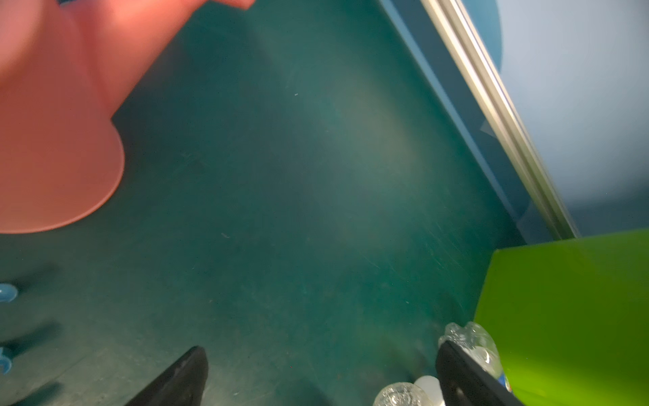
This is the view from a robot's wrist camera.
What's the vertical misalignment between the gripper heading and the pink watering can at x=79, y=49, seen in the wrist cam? Up: 10.5 cm
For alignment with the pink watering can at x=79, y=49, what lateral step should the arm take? Left: 9.9 cm
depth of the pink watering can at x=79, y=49 About 9.5 cm
